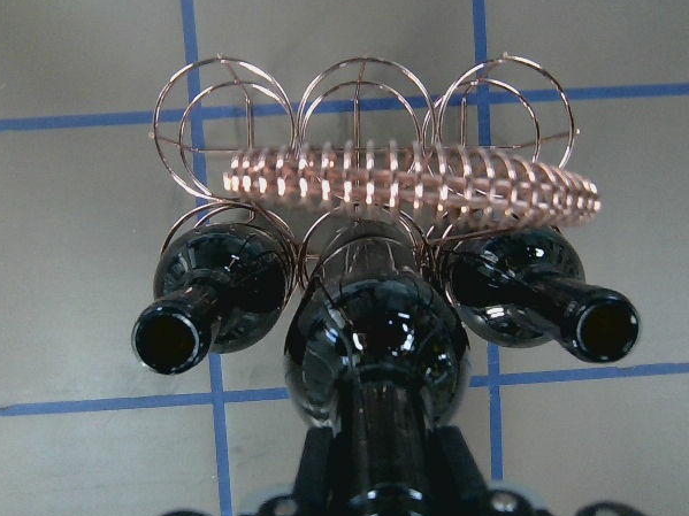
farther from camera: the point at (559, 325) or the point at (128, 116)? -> the point at (128, 116)
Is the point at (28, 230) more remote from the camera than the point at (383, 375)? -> yep
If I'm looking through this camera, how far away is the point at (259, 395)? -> approx. 17.9 in
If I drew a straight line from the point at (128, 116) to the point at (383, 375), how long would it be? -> approx. 14.3 in
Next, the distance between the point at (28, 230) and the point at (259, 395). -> approx. 9.3 in
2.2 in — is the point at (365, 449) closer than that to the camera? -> nope
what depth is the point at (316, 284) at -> approx. 8.8 in
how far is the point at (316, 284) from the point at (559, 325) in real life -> approx. 4.0 in
